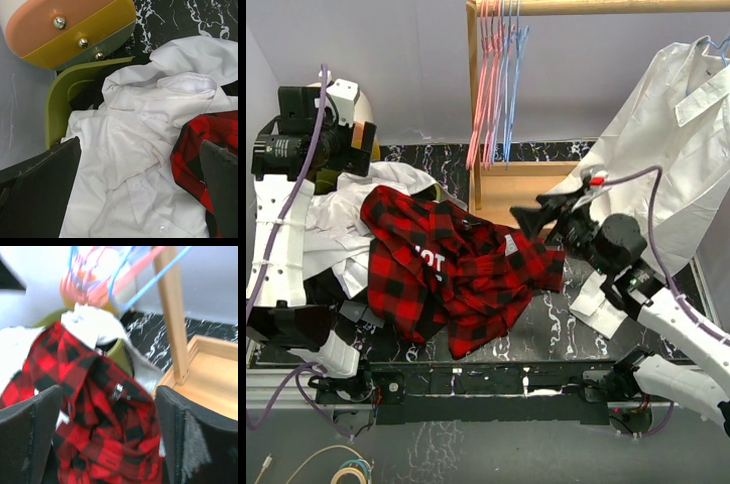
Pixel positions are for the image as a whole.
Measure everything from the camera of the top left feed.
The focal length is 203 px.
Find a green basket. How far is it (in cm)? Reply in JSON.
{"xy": [62, 94], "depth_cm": 38.0}
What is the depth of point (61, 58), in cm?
40.8
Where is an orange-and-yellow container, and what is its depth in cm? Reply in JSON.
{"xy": [68, 27], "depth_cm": 33.3}
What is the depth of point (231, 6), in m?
0.454
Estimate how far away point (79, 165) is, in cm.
30.0
